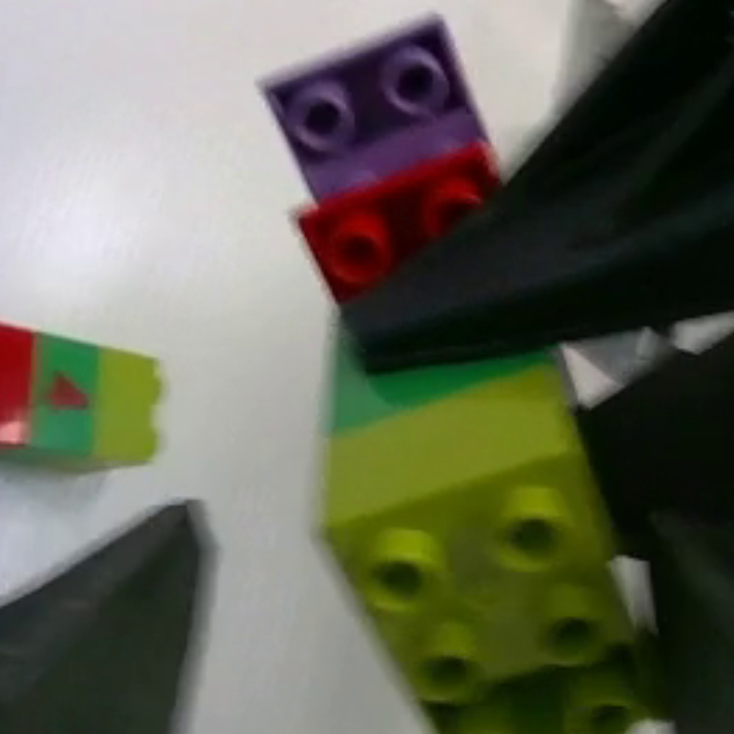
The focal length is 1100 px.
<question>Which sits closer to the frame's left border: the green brick at (68, 367) or the yellow-green lego at (470, 540)?</question>
<answer>the green brick</answer>
<question>To make the purple lego at (383, 107)'s bounding box enclose the green brick at (68, 367) as well, do you extend it on the left or right side?</question>
<answer>left</answer>
<question>If the green brick at (68, 367) were put where the yellow-green lego at (470, 540) is and the yellow-green lego at (470, 540) where the green brick at (68, 367) is, would the yellow-green lego at (470, 540) be moving toward the camera?</question>
<answer>no</answer>
